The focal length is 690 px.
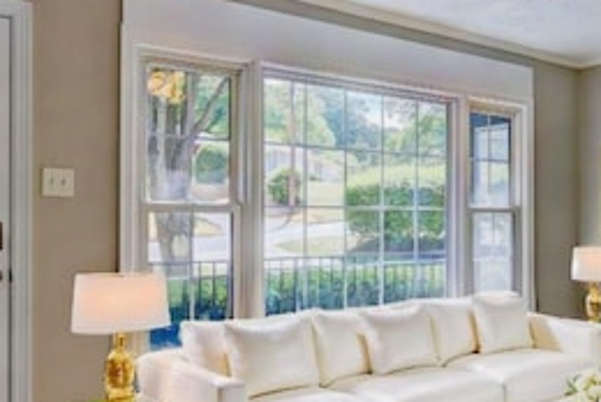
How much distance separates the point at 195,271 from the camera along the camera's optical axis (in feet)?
12.8

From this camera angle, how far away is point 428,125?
4.78 meters

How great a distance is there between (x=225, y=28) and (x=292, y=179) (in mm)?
921

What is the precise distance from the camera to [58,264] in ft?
11.5

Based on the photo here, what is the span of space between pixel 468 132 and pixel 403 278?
3.92 ft

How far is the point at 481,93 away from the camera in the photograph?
4.94 m

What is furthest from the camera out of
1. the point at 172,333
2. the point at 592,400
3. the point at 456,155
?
the point at 456,155

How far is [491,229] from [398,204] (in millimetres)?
921

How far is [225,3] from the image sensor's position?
12.9ft

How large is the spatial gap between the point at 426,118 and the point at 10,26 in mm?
2553

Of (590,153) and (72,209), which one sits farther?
(590,153)

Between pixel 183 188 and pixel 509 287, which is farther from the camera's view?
pixel 509 287

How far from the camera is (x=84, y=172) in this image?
3578 millimetres

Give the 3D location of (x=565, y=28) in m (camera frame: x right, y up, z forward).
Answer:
(1.88, 1.23, 4.64)

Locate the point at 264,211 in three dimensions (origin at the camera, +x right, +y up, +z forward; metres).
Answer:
(-0.18, -0.06, 4.04)

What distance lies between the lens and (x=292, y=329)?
3.37 meters

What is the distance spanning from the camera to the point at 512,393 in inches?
132

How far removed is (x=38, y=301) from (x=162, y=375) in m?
0.72

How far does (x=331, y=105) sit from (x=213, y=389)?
216cm

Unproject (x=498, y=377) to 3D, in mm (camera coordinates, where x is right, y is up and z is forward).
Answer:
(1016, -907, 3361)

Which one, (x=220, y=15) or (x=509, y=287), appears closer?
(x=220, y=15)

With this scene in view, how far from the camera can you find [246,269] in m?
3.99

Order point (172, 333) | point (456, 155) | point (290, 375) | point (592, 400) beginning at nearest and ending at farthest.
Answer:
point (592, 400) → point (290, 375) → point (172, 333) → point (456, 155)
